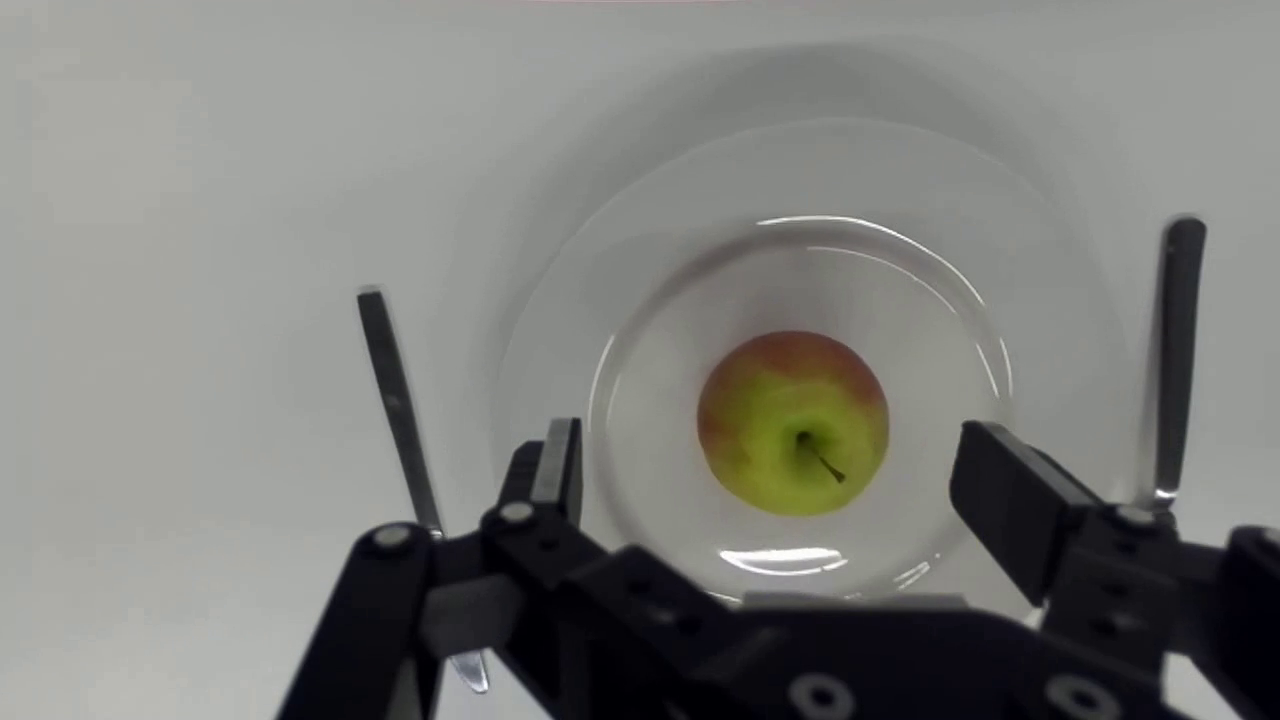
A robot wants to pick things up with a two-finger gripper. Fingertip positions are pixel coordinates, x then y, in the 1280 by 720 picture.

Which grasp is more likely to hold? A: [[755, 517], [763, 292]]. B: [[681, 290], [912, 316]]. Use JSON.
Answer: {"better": "A", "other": "misses"}

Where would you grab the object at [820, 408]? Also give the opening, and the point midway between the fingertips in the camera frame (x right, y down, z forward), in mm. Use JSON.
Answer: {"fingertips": [[682, 471], [887, 345]], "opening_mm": 88, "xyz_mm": [56, 19, 253]}

